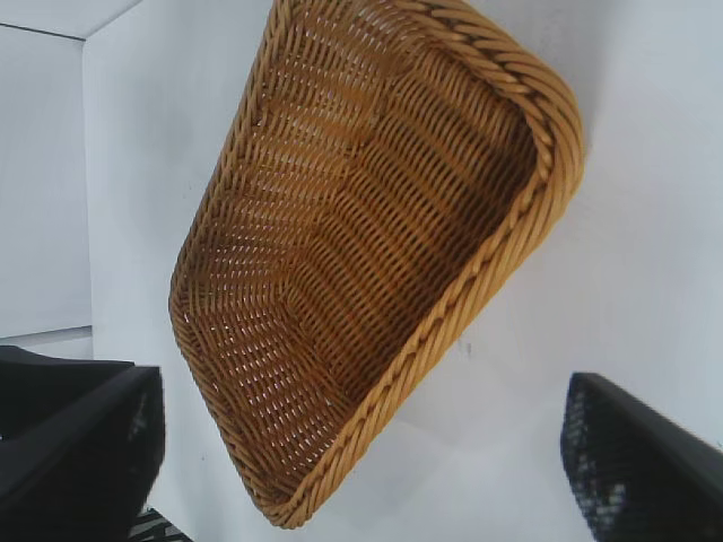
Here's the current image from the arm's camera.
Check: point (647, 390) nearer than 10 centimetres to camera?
no

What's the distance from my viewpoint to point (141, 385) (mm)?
About 108 millimetres from the camera.

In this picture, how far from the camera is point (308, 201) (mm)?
Its depth is about 357 millimetres.

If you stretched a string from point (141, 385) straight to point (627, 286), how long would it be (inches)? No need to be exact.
The distance is about 8 inches.

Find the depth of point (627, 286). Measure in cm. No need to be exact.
Point (627, 286) sits about 25 centimetres away.

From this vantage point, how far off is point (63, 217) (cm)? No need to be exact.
About 71 centimetres from the camera.

